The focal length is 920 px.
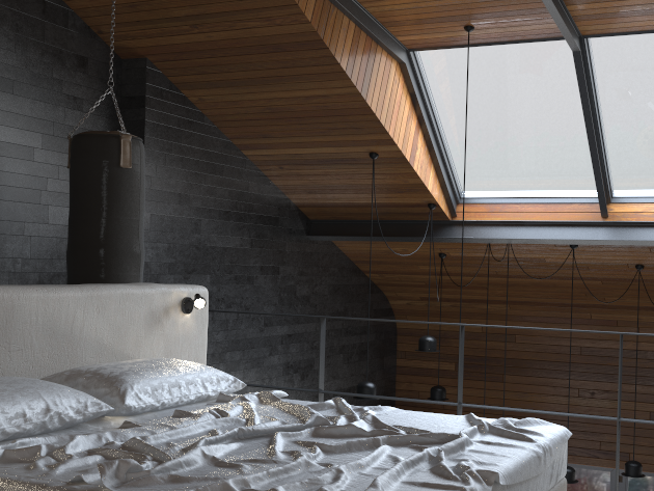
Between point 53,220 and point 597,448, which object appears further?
point 597,448

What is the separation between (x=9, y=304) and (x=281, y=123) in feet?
11.9

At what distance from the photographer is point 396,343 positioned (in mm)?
10505

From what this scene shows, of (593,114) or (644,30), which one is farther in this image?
(593,114)

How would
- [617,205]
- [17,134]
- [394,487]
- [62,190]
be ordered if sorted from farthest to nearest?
[617,205] → [62,190] → [17,134] → [394,487]

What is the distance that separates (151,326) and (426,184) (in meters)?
3.59

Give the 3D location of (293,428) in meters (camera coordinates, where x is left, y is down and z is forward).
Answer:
(0.12, 0.65, 3.24)

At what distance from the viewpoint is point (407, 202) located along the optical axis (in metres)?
7.82

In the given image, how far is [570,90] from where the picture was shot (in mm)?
6852

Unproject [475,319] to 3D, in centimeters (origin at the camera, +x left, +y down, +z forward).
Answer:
(-163, 81, 1001)

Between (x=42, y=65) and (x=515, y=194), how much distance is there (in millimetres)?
3983

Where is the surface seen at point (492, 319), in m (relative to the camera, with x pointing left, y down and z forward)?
(-1.80, 0.80, 9.91)

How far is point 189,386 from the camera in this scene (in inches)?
151

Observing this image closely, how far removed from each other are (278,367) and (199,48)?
3.10 meters

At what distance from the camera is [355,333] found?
9.53 meters

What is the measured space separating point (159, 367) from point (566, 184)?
15.5 ft

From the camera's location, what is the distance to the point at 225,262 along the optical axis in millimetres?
7350

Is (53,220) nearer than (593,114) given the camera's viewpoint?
Yes

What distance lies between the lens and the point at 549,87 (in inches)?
271

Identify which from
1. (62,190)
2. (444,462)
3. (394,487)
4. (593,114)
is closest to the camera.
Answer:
(394,487)

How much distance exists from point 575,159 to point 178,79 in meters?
3.17

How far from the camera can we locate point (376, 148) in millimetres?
7018

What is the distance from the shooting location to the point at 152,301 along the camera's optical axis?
14.4 ft
